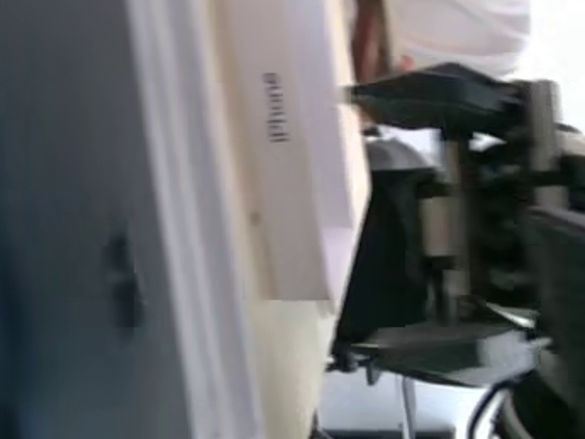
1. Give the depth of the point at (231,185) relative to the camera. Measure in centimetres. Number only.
29.1
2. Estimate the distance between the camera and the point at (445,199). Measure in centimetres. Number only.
23.1
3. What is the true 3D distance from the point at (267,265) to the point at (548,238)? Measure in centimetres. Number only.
24.2
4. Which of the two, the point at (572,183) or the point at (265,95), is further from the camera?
point at (265,95)
